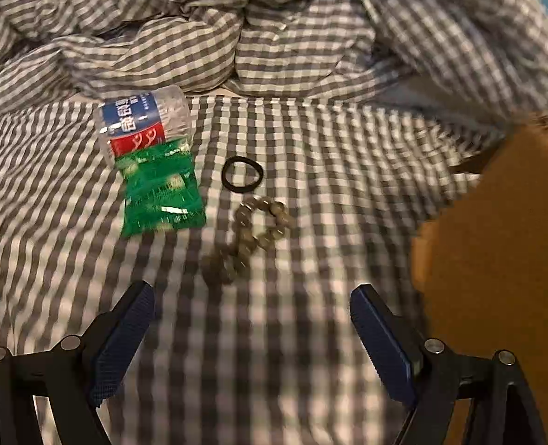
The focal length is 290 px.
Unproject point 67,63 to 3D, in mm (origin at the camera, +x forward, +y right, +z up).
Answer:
(266, -276, 212)

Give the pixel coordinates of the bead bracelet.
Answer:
(249, 237)

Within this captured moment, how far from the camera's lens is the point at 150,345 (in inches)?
5.92

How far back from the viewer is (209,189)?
0.760 feet

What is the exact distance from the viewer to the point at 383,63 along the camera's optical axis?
30.0 cm

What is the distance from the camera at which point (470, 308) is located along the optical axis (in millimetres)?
105

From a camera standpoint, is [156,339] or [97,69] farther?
[97,69]

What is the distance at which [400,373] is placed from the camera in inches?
2.70

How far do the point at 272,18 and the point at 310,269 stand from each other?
0.29 m

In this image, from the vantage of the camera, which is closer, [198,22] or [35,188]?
[35,188]

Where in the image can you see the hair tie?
(242,173)

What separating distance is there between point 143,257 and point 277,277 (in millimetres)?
96

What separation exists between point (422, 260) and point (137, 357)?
0.564 ft

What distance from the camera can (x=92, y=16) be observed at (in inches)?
9.57

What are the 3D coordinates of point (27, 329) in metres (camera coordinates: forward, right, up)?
(0.133, -0.168, -0.078)

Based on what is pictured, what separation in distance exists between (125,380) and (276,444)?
0.308ft

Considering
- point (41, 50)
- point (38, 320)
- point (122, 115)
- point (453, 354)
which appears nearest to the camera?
point (453, 354)

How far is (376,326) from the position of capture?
0.09m

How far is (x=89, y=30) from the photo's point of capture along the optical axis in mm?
261

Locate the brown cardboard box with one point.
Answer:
(532,267)
